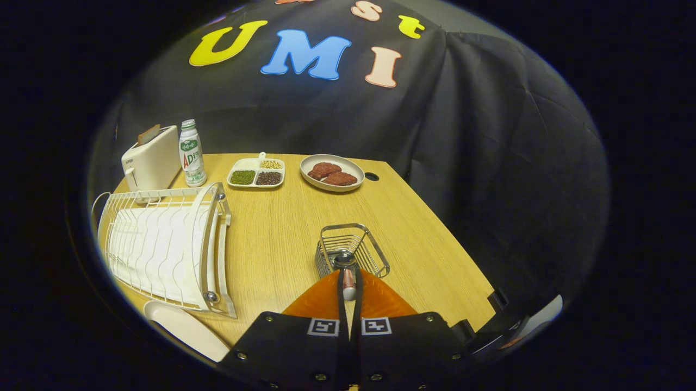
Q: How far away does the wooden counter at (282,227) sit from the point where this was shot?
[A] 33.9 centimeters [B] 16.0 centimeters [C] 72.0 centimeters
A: A
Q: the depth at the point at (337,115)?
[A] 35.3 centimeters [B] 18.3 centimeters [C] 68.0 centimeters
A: C
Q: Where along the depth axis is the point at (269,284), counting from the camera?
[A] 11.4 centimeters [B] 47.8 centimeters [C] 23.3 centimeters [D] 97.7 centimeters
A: C
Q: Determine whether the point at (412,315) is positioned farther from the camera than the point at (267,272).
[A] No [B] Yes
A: A
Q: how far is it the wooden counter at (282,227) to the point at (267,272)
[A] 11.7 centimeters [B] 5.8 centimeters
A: A
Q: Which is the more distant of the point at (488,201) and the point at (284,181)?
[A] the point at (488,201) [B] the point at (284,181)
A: A
